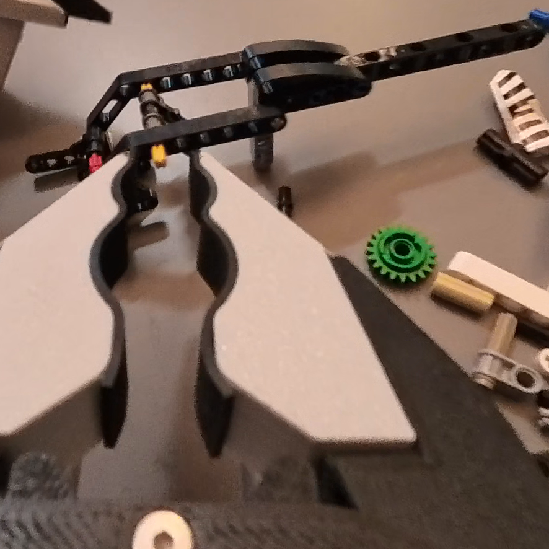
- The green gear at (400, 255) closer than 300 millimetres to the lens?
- yes
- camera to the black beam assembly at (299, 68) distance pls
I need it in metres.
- 0.162 metres
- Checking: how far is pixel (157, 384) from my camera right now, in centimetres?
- 16.9 centimetres
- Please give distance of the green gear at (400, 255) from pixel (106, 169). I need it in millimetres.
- 108 millimetres
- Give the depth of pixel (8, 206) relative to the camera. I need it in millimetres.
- 198 millimetres
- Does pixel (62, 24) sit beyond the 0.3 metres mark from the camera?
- no
